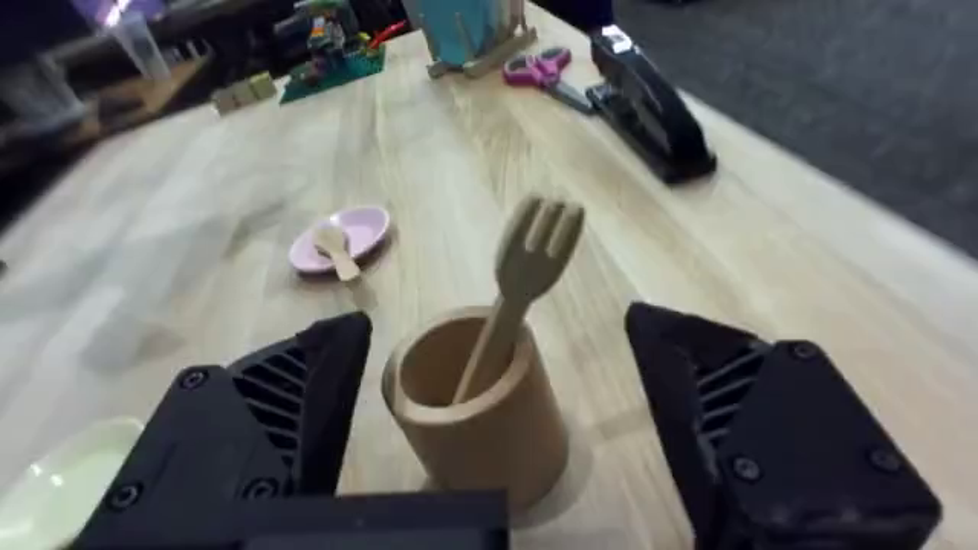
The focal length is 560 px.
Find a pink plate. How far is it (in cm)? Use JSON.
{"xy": [364, 220], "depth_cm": 43.1}
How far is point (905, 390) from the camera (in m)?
0.20
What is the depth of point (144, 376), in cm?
35.9
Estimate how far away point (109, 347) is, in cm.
40.3
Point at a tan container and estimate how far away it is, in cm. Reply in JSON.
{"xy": [491, 440], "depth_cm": 18.6}
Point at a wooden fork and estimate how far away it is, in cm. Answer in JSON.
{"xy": [541, 236], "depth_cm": 19.8}
